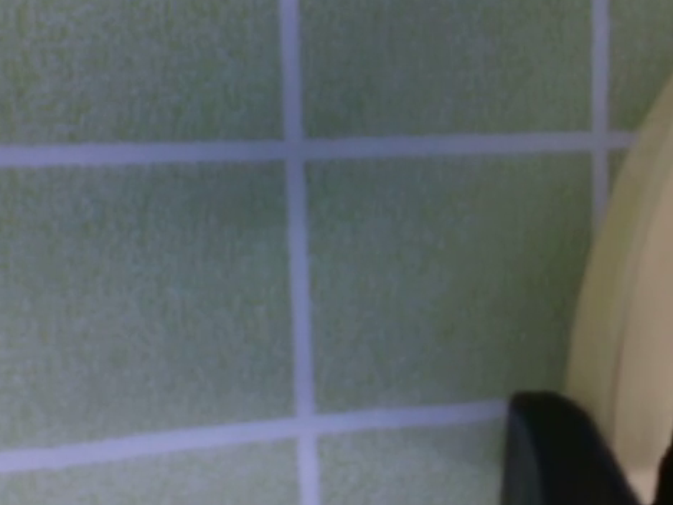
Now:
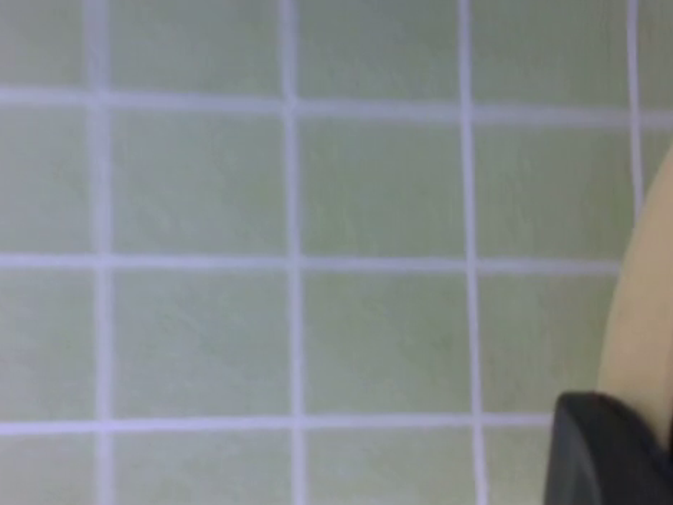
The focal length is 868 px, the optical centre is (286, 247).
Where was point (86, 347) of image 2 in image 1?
out of view
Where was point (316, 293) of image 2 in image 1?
out of view
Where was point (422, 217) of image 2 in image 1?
out of view
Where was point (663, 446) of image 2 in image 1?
on the gripper
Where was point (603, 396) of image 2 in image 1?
on the gripper
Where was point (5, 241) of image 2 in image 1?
out of view
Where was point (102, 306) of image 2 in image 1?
out of view
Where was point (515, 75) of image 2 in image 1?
out of view
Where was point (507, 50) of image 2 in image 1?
out of view
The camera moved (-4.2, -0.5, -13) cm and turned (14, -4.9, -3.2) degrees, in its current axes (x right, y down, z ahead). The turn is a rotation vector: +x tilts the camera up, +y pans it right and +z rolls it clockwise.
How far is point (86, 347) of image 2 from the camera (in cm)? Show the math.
Same point in image 1: out of view, so can't triangulate
Estimated depth ≈ 23.8 cm
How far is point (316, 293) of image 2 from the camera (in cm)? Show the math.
Same point in image 1: out of view, so can't triangulate
Estimated depth ≈ 25.3 cm
